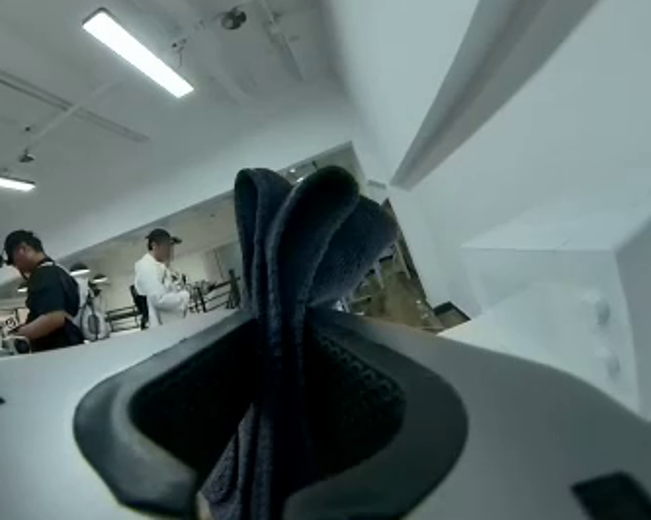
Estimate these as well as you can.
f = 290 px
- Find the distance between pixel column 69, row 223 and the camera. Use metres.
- The camera is separated from pixel column 69, row 223 by 3.94 meters.
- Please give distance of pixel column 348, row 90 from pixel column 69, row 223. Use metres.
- The Euclidean distance from pixel column 348, row 90 to pixel column 69, row 223 measures 4.97 meters.
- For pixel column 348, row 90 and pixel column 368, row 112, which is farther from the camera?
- When pixel column 348, row 90 and pixel column 368, row 112 are compared by camera distance, the farther is pixel column 348, row 90.
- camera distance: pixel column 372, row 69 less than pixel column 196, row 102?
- Yes
